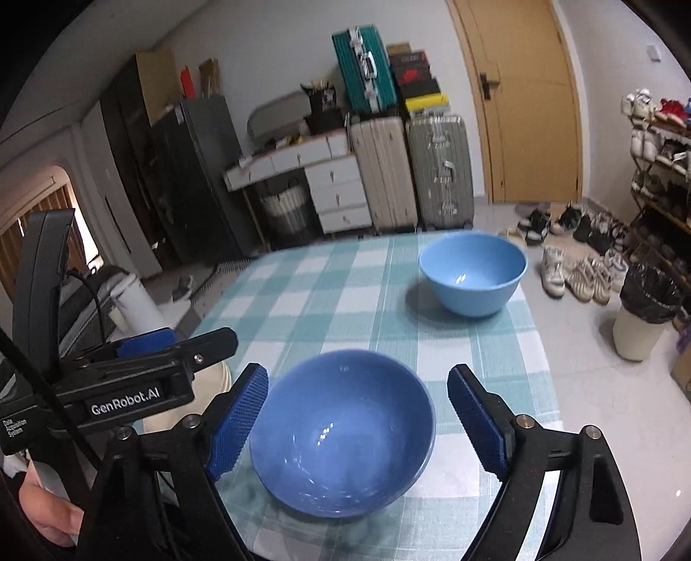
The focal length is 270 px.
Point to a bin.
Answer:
(644, 311)

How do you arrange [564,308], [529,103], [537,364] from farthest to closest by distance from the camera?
[529,103], [564,308], [537,364]

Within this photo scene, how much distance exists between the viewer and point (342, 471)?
0.234 meters

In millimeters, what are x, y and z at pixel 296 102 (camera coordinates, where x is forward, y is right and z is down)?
(1520, -439, -1440)

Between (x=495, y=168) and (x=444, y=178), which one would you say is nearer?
(x=444, y=178)

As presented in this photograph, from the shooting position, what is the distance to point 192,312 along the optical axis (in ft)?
2.816

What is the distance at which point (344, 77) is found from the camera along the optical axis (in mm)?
1112

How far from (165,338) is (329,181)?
5.025 ft

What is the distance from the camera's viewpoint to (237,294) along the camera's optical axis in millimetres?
624

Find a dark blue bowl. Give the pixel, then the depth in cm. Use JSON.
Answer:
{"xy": [341, 432], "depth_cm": 27.0}

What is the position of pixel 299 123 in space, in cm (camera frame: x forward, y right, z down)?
(162.2, -42.4, -130.6)

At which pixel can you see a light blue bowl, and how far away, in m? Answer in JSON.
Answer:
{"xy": [473, 272], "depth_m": 0.430}

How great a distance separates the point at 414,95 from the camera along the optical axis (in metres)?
1.173

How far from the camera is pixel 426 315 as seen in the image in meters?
0.419

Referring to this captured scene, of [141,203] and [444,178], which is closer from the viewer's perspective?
[444,178]

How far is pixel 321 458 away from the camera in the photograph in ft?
0.812

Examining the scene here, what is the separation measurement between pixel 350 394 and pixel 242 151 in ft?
7.531

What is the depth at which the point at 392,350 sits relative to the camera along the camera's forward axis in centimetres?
37.9

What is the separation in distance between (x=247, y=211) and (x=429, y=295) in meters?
1.948

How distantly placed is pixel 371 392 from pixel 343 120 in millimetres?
1596
